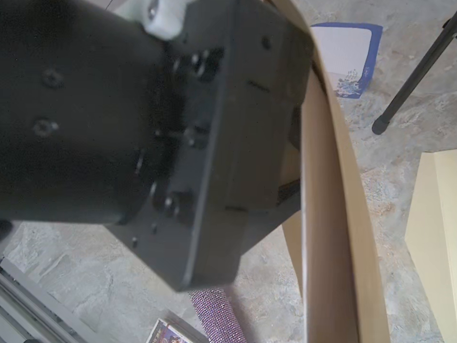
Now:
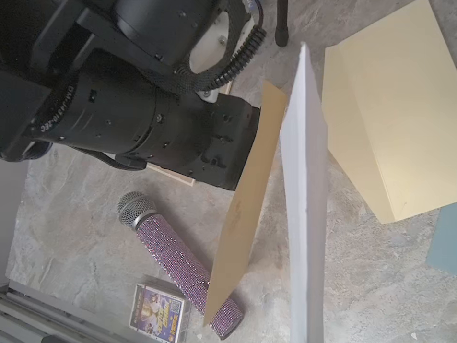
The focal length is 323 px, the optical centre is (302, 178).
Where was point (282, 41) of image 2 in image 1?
[378, 129]
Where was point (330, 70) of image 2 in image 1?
[422, 174]
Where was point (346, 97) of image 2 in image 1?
[432, 205]
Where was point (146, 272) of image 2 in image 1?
[169, 307]
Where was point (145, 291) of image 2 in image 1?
[166, 330]
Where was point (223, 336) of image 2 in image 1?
out of view
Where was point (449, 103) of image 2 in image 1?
out of view
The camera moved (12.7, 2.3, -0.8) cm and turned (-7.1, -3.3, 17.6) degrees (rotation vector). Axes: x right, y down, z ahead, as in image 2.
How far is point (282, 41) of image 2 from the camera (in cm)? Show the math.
Match in image 1: (378, 129)
Lens distortion: small, but non-square pixels can throw off triangulation
Estimated depth: about 43.6 cm
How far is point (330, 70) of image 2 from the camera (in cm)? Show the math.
Match in image 1: (422, 174)
Lens distortion: small, but non-square pixels can throw off triangulation
Estimated depth: about 41.9 cm
